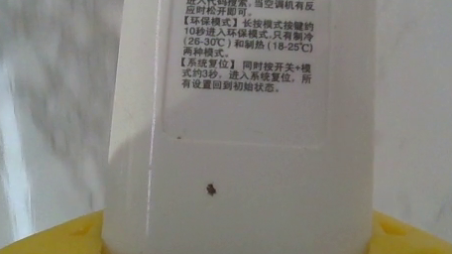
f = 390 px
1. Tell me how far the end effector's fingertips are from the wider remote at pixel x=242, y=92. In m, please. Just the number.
0.04
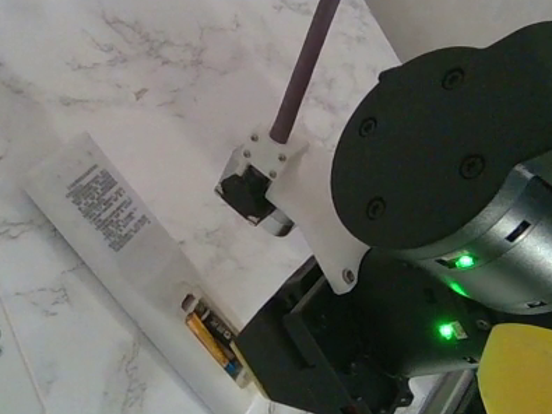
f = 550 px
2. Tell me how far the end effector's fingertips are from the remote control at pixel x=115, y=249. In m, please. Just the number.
0.21
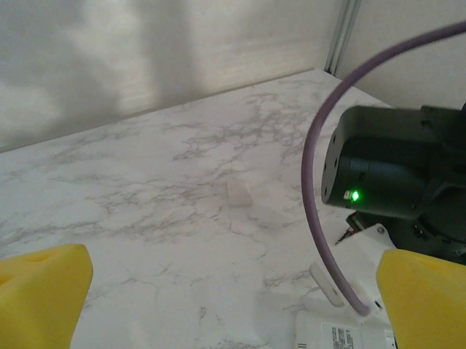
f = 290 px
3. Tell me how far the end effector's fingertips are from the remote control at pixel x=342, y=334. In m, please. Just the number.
0.27
